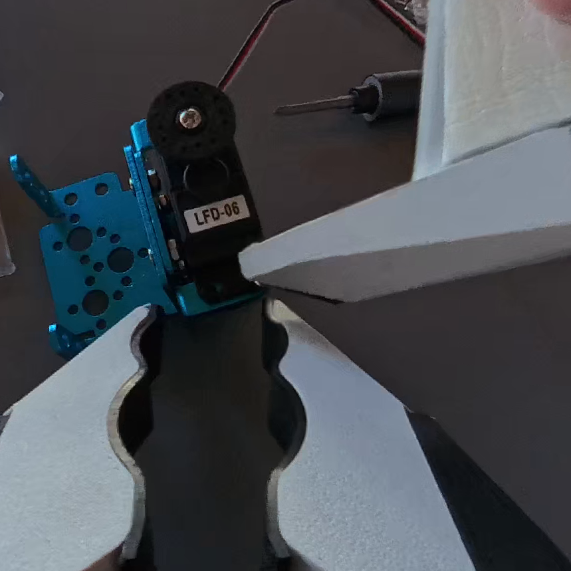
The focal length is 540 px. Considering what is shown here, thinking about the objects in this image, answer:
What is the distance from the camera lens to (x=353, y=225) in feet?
0.318

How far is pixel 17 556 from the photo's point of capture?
0.062 meters

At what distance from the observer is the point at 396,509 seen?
7.5cm

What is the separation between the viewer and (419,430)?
92 millimetres

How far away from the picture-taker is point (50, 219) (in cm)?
16.3

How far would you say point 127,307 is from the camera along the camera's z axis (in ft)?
0.499

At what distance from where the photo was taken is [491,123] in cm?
8.9
